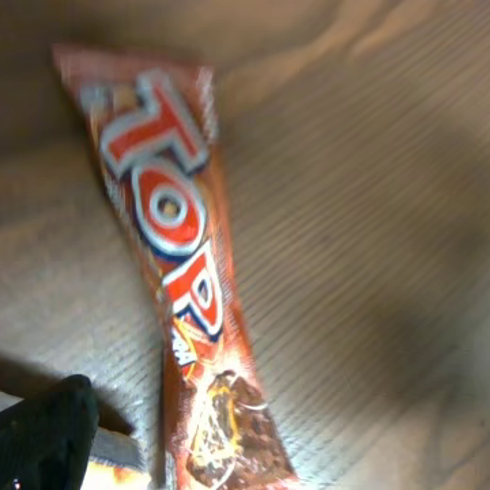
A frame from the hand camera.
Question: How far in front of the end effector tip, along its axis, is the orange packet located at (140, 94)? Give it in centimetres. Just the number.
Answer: 7.6

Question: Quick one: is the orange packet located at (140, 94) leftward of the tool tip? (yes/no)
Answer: yes

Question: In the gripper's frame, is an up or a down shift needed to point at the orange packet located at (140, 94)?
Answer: up

